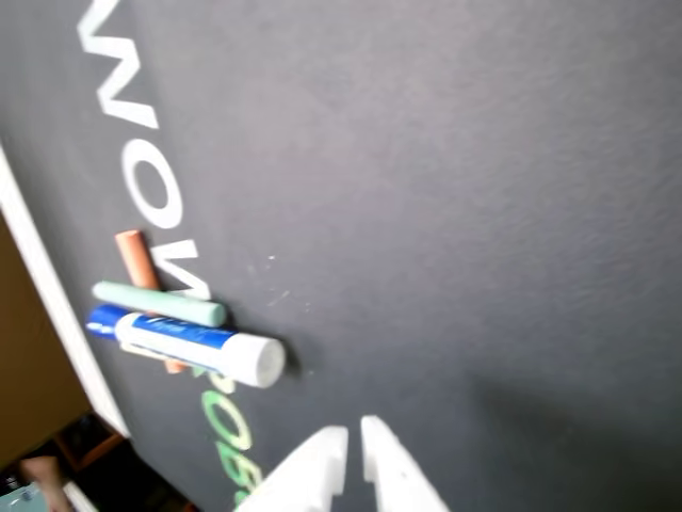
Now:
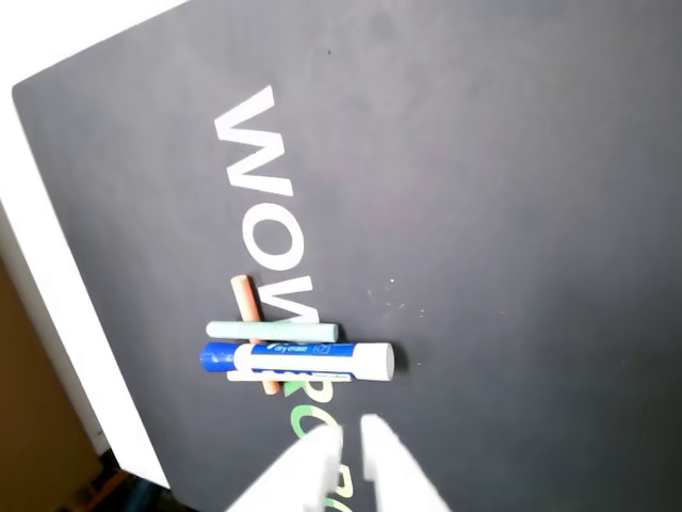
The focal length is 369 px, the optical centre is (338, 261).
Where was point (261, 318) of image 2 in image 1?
[158, 284]
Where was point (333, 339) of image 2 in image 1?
[213, 323]
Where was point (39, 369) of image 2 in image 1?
[26, 304]
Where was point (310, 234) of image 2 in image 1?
[184, 184]
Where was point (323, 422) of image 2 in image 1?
[230, 413]
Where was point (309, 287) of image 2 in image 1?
[194, 254]
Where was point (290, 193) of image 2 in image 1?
[156, 126]
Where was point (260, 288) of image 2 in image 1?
[152, 248]
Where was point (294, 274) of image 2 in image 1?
[179, 236]
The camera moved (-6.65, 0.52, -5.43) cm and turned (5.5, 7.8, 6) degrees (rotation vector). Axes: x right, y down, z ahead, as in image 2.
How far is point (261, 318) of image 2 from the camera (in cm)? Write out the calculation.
Match in image 1: (158, 284)
Lens distortion: small
With the camera's turn undone = (158, 284) rotated by (-5.5, -7.8, -6) degrees = (94, 347)
Shift in x = 94 - 261 = -167 px
Pixels from centre = 94 - 338 = -244 px
Depth = (focal length · move right - pixels from centre · move ahead) / shift = (369 · (-6.65) - (-244) · (-5.43)) / (-167) = (-2453.85 - 1324.92) / (-167) = -3778.77 / (-167) = 22.6 cm
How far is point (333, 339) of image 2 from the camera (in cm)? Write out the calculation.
Match in image 1: (213, 323)
Lens distortion: small
With the camera's turn undone = (213, 323) rotated by (-5.5, -7.8, -6) degrees = (160, 382)
Shift in x = 160 - 333 = -173 px
Pixels from centre = 160 - 338 = -178 px
Depth = (focal length · move right - pixels from centre · move ahead) / shift = (369 · (-6.65) - (-178) · (-5.43)) / (-173) = (-2453.85 - 966.54) / (-173) = -3420.39 / (-173) = 19.8 cm
